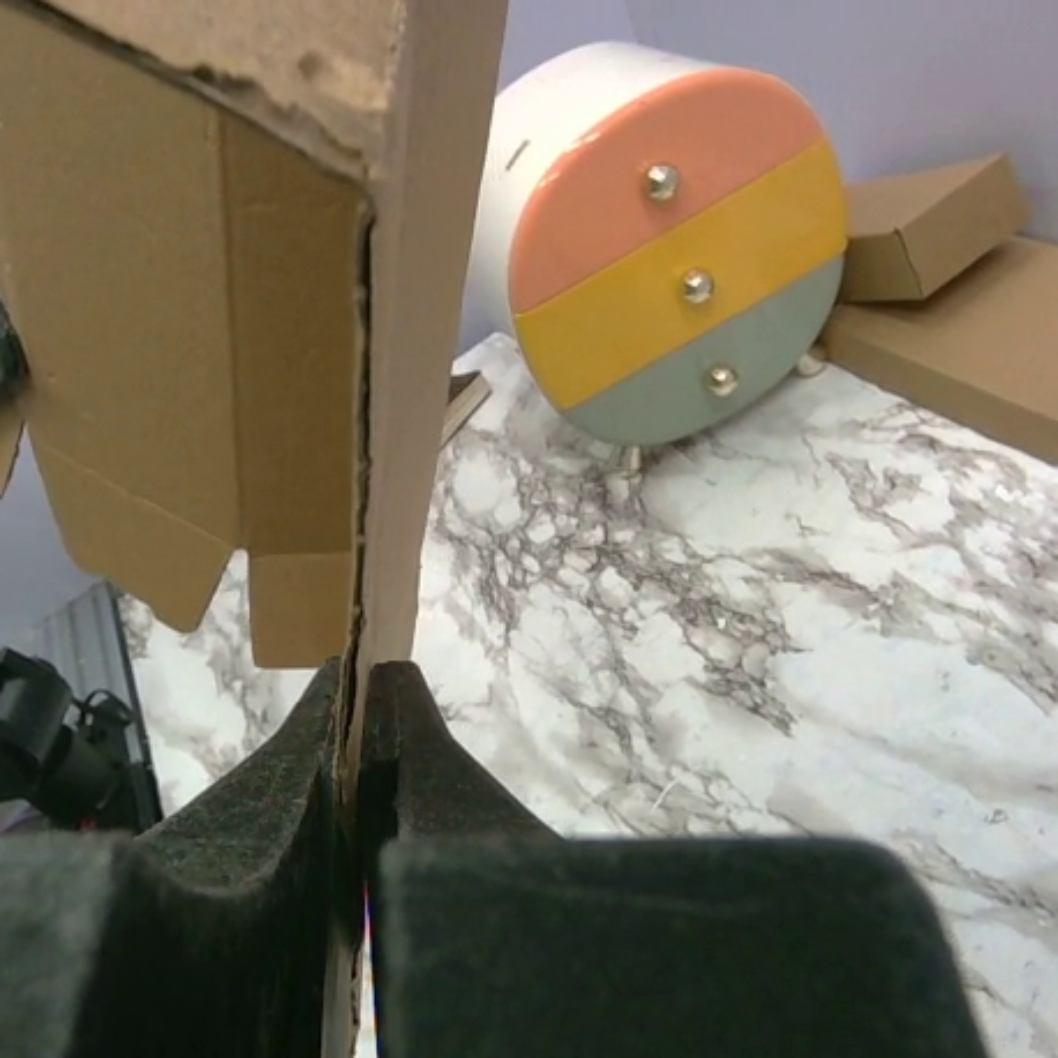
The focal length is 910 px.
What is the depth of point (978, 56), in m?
0.578
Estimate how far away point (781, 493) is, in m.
0.617
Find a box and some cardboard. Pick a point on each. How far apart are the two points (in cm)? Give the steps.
Box: pixel (922, 225), depth ≈ 57.7 cm
Cardboard: pixel (271, 345), depth ≈ 22.4 cm
Offset across the image ≈ 39.7 cm
Depth offset = 57.7 - 22.4 = 35.3 cm
Total distance = sqrt(offset across the image^2 + depth offset^2) = sqrt(39.7^2 + 35.3^2) = 53.1 cm
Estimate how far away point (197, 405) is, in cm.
24.0
